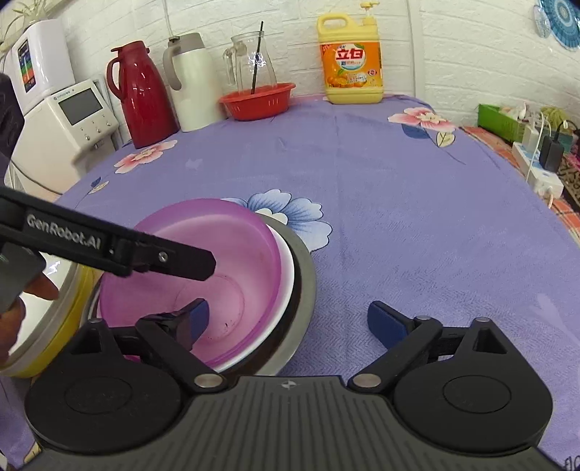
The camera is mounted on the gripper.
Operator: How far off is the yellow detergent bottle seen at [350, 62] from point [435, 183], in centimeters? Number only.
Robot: 43.3
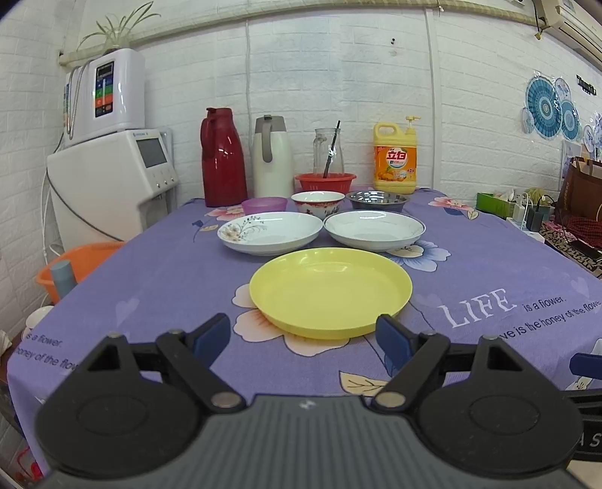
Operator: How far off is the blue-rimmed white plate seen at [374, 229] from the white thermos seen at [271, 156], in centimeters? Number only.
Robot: 39.6
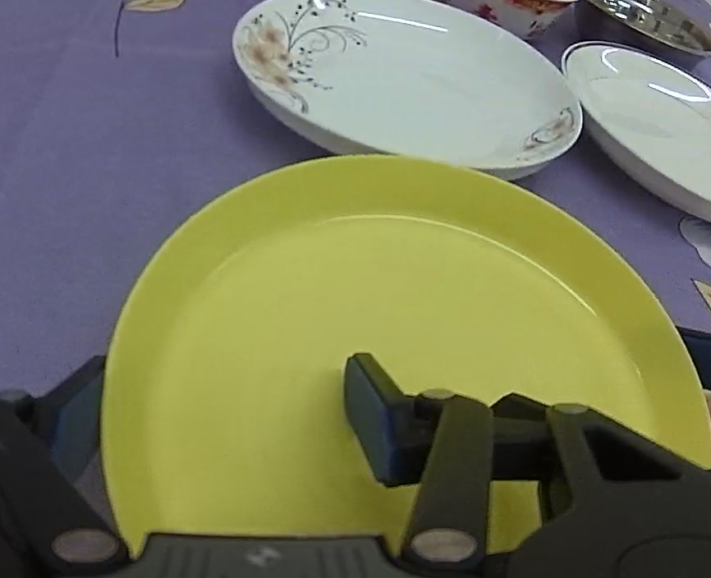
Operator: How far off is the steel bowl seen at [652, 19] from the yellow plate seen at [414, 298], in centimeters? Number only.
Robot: 42.1
